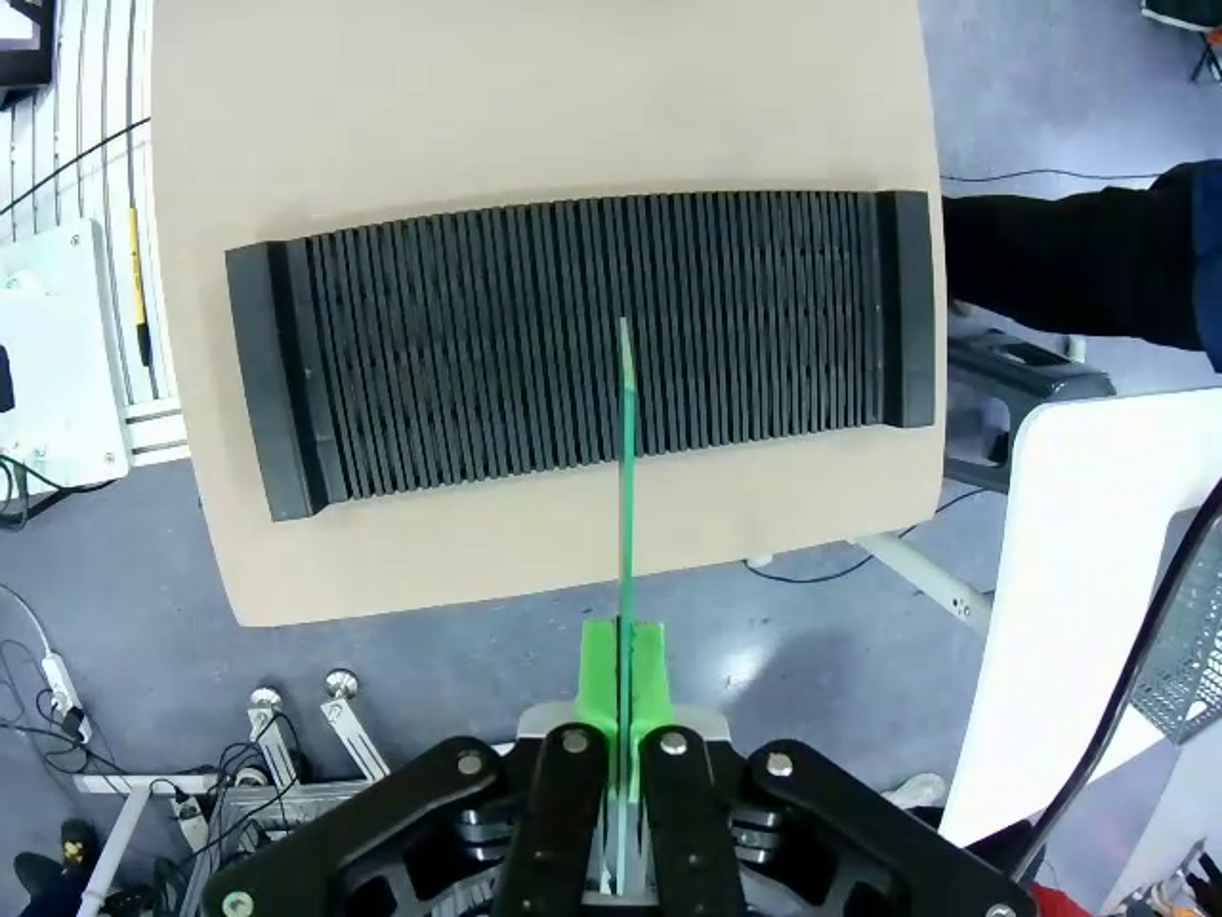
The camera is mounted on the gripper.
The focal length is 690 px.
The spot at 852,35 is 0 millimeters above the table.
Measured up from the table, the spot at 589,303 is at 24 millimeters.
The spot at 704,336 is 21 millimeters above the table.
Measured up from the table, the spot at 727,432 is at 23 millimeters.
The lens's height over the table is 474 millimeters.
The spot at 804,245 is 26 millimeters above the table.
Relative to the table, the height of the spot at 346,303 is 23 millimeters.
